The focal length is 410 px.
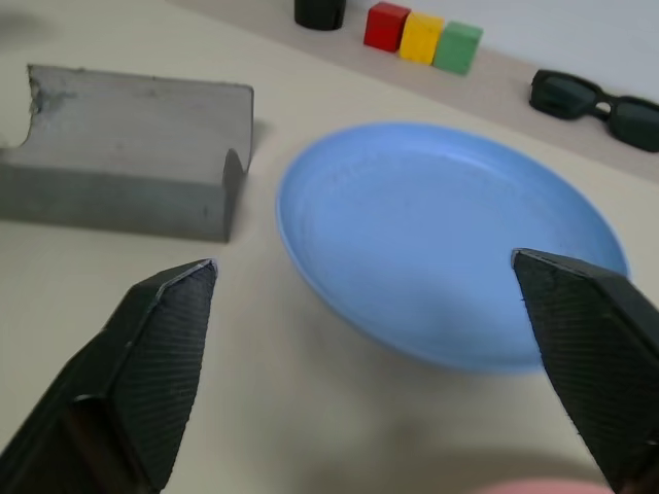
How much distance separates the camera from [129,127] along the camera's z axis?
28.6cm

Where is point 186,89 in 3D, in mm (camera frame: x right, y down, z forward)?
(-94, -108, 277)

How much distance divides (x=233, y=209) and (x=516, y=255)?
17.9 cm

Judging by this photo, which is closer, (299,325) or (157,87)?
(299,325)

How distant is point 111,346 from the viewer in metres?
0.062

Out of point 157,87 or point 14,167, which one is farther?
point 157,87

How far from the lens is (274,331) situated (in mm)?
195

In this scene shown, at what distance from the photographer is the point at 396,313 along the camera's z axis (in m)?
0.206

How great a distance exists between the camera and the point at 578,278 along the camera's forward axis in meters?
0.074

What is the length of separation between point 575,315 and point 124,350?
7.8 centimetres

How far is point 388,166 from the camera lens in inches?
11.61

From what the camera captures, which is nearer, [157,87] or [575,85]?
[157,87]

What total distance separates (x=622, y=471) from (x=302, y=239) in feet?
0.587

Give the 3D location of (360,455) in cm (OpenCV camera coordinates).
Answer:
(1.4, 8.3, 16.1)

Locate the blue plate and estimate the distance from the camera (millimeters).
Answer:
[453,247], 248 millimeters

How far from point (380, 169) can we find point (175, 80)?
15.4 cm

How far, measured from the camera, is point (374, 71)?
1.428 feet

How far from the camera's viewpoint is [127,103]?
279mm
